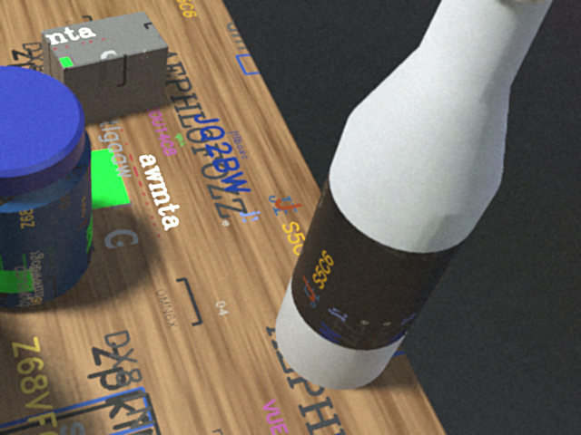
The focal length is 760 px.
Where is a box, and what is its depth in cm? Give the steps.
Pixel: (109, 64)
Opposite edges: (98, 20), (117, 116)
Size in pixels = √((117 − 98)² + (116 − 20)²) = 98 px
Real size ≈ 5.5 cm
Distance = focal length × real size / size in pixels = 760 × 5.5 / 98 = 42.7 cm
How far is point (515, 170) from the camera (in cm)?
140.0
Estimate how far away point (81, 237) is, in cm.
34.4
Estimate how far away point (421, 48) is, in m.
0.24
